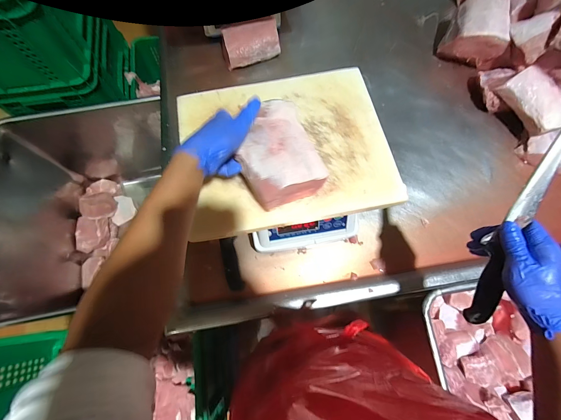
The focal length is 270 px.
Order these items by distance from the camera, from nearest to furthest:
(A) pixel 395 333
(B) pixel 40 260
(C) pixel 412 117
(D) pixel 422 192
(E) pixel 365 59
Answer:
(D) pixel 422 192 < (C) pixel 412 117 < (E) pixel 365 59 < (A) pixel 395 333 < (B) pixel 40 260

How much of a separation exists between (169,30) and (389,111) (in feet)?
2.366

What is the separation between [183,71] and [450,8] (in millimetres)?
937

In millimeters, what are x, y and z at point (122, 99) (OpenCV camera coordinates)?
(-652, -458, 1102)

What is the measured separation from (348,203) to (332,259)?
0.193 m

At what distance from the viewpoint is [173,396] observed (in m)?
0.766

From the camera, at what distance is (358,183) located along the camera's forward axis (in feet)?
1.526

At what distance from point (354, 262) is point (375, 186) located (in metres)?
0.216

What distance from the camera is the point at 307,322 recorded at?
4.058 ft

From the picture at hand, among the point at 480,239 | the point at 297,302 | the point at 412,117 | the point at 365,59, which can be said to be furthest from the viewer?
the point at 365,59

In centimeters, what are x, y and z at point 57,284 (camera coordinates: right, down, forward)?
(-94.5, 31.9, 113.2)

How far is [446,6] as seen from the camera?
92.6 cm

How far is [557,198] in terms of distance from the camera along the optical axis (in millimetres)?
712

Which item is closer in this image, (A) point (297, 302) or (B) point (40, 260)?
(A) point (297, 302)

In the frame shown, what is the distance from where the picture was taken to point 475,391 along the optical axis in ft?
2.963

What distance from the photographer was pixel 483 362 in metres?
0.943

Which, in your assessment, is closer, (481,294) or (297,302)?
(481,294)

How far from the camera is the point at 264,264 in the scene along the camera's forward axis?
1.956 ft

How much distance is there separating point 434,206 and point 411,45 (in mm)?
551

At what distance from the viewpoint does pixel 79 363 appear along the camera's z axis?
8.45 inches

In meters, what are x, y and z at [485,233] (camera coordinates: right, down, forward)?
(0.293, 0.033, 0.381)

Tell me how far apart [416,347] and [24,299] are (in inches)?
52.44

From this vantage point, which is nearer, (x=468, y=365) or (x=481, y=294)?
(x=481, y=294)
